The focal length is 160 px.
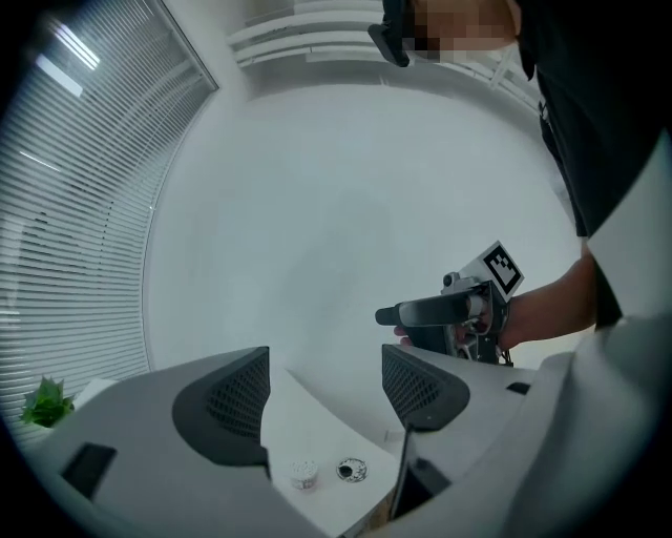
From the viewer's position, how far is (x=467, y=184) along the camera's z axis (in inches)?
28.03

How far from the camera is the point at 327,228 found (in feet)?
2.417

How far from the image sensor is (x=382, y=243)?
711 mm

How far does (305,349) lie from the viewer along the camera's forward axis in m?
0.685

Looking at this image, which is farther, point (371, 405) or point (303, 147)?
point (303, 147)

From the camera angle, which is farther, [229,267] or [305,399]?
[229,267]

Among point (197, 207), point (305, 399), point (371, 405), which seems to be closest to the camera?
point (305, 399)

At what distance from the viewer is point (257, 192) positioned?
79.3 cm

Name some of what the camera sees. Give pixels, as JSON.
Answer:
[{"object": "container", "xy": [306, 474]}]

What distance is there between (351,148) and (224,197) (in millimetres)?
814

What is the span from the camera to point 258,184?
0.800 meters

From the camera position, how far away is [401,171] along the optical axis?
2.441 feet

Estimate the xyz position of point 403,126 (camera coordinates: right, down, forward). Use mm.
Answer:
(442, -924, 783)

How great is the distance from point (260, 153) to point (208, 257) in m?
0.723

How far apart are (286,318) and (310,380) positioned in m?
0.323

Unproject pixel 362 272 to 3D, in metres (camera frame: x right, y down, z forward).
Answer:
(0.120, 0.021, 0.703)

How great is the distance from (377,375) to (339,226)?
721mm

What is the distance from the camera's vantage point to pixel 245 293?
2.395ft
